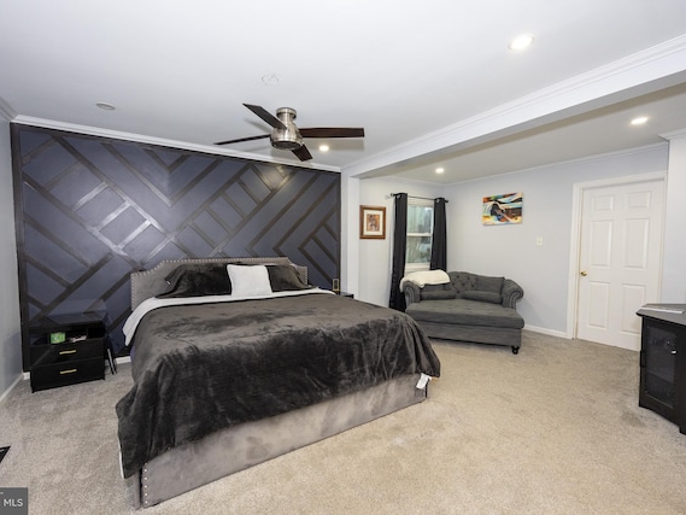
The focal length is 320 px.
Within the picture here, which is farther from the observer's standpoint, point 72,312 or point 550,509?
point 72,312

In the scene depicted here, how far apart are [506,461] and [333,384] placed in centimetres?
114

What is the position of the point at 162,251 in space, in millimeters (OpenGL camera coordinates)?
(-2105, 70, -3643)

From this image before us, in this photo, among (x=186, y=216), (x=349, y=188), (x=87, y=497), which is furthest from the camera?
(x=349, y=188)

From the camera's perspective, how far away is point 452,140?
325cm

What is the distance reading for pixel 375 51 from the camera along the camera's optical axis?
79.2 inches

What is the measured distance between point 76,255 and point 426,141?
3856 mm

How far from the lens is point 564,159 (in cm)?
444

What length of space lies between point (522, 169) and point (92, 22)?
17.0 feet

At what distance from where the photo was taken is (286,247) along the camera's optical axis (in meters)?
4.49

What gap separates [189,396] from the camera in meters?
1.68

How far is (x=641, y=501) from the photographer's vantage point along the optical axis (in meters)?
1.71

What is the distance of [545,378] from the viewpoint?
3.22 m

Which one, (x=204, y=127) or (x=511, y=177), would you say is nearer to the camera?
(x=204, y=127)

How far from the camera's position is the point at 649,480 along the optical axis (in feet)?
6.09

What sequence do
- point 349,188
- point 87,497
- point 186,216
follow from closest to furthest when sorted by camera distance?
point 87,497 → point 186,216 → point 349,188

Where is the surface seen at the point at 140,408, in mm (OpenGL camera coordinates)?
(-993, -737, -1532)

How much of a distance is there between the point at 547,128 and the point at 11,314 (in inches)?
210

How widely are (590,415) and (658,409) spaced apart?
1.64 feet

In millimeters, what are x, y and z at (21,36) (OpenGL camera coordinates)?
(-1886, 1290, -1803)

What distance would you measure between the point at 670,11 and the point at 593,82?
1.93 feet

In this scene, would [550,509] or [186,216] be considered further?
[186,216]

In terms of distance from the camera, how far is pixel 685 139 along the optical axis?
3.24m
